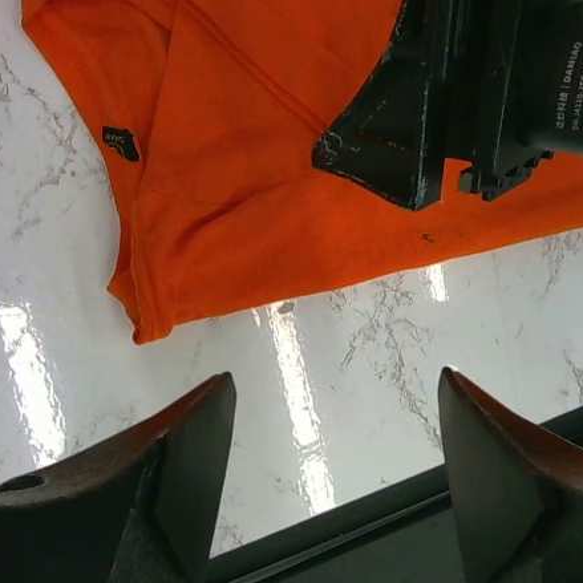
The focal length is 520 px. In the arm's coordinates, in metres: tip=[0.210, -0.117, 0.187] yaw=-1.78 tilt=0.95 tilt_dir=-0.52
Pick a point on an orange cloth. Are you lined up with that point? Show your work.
Orange cloth: at (227, 88)
Where the gripper would land, going straight down: (219, 351)
Error right in the picture ≈ 0.002 m
Error up in the picture ≈ 0.155 m
Picture right, in the arm's axes = (cos(yaw), sin(yaw)) = (cos(-1.78), sin(-1.78)) = (-0.208, -0.978)
Picture up, in the arm's axes = (-sin(yaw), cos(yaw)) = (0.978, -0.208)
Move = error right · picture right + error up · picture up = 0.002 · (-0.208, -0.978) + 0.155 · (0.978, -0.208) = (0.151, -0.034) m
Goal = tip + move = (0.210, -0.117) + (0.151, -0.034) = (0.361, -0.151) m
Distance to move = √(0.151² + (-0.034)²) = 0.155 m
Lined up (within 0.02 m)? 0.155 ≥ 0.02, so no
